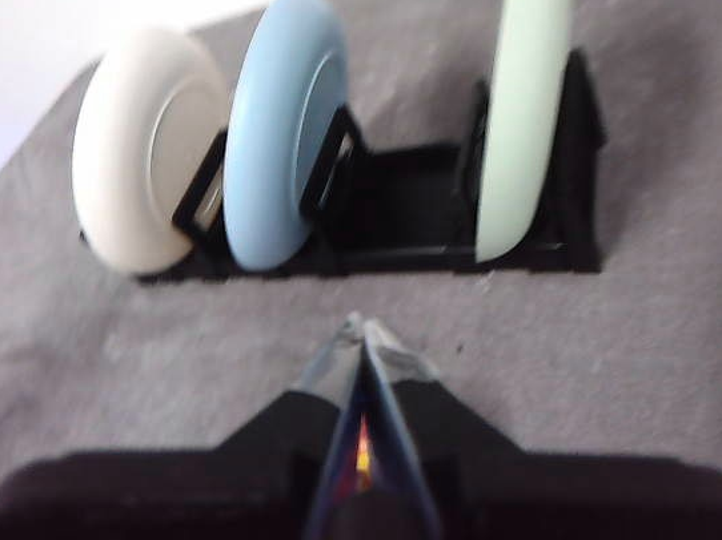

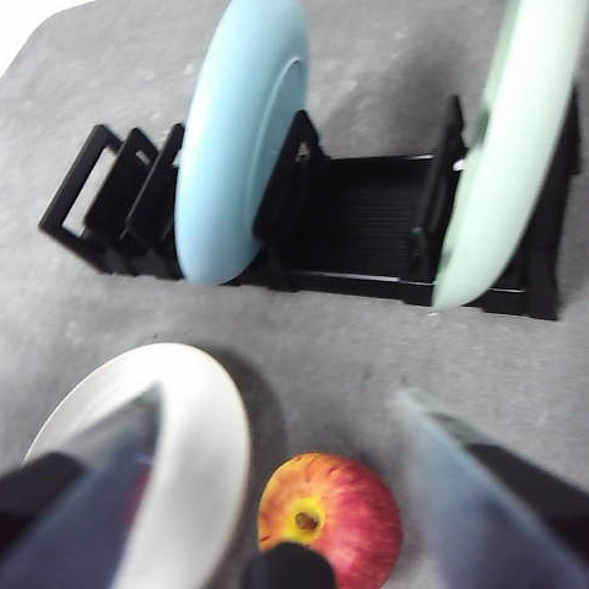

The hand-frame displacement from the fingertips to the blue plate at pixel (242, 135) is 0.8 inches to the left, 1.7 inches up and 7.4 inches forward.
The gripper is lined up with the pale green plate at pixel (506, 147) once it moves 3.4 inches to the right and 1.9 inches up.
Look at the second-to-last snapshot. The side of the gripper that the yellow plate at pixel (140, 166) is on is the left.
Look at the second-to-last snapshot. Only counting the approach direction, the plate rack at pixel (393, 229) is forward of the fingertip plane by 12.0 inches.
